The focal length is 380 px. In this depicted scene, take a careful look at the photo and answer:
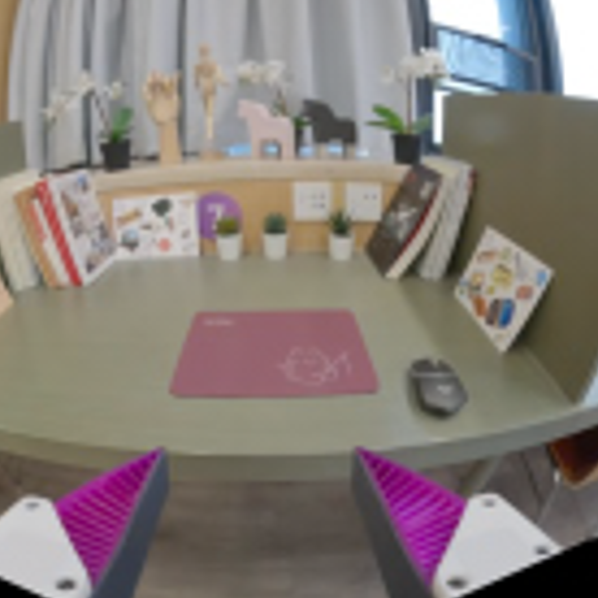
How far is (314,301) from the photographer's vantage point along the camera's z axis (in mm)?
672

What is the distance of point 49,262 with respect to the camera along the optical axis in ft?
2.26

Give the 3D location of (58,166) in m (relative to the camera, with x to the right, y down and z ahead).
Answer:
(-0.815, -0.469, 1.061)

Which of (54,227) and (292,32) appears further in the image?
(292,32)

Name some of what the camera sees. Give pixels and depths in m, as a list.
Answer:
- green table (28, 379): 0.437 m
- red mouse mat (279, 353): 0.522 m
- dark mouse (435, 387): 0.420 m

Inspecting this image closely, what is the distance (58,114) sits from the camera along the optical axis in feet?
2.38

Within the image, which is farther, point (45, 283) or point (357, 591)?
point (357, 591)

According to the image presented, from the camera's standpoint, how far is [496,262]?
1.992 ft

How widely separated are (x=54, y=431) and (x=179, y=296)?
367 mm

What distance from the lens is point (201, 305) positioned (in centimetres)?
64.9

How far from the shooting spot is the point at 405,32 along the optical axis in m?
0.98

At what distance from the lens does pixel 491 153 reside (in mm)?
606

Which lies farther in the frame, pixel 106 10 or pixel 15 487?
pixel 15 487

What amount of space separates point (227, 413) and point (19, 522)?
0.35 m

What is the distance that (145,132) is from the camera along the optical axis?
1.09 metres

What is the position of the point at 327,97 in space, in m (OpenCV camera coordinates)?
(0.108, -0.655, 1.114)

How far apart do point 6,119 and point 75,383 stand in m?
1.17

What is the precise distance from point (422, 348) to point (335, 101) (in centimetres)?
92.1
